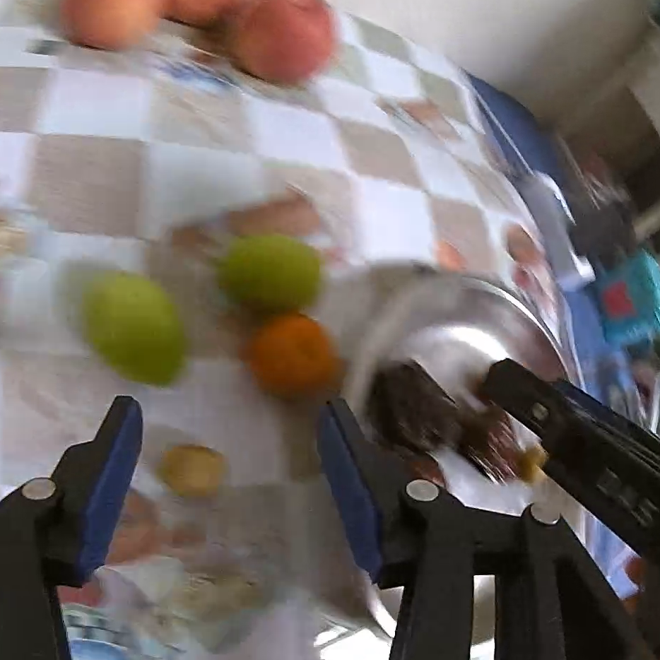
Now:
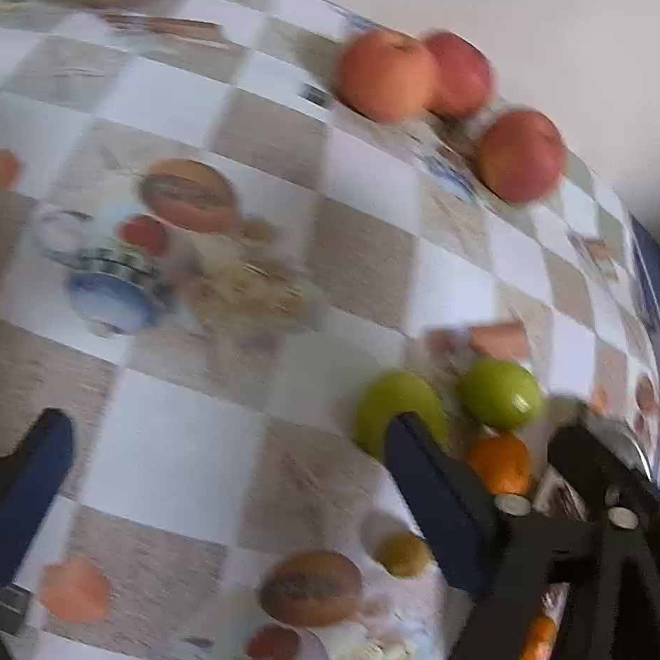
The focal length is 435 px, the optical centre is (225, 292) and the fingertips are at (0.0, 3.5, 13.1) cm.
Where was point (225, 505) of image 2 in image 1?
out of view
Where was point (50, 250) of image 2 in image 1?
out of view
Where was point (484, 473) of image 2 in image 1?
[261, 364]
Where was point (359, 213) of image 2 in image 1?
[82, 138]
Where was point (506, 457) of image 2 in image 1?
[286, 342]
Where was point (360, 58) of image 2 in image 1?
out of view
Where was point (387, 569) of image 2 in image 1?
[178, 491]
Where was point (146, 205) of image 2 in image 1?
out of view
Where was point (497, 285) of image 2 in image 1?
[261, 164]
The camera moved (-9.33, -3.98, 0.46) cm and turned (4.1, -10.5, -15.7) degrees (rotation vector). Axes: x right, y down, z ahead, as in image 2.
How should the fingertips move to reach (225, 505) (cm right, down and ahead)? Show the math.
Match in image 1: out of view, so can't triangulate
Depth ≈ 17.2 cm
Right of the camera ≈ 0.0 cm
Down from the camera ≈ 9.2 cm
From the fingertips = (right, down, depth) - fingertips = (0.0, 9.2, 17.2) - (0.0, 3.5, 13.1) = (0.0, 5.7, 4.1) cm
Between the fingers? no
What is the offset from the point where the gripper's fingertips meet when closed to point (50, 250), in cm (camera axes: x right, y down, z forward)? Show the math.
Match in image 1: out of view, so can't triangulate
Depth ≈ 19.5 cm
Right of the camera ≈ -8.3 cm
Down from the camera ≈ -2.0 cm
From the fingertips = (right, down, depth) - fingertips = (-8.3, -2.0, 19.5) - (0.0, 3.5, 13.1) = (-8.3, -5.5, 6.4) cm
Between the fingers? no
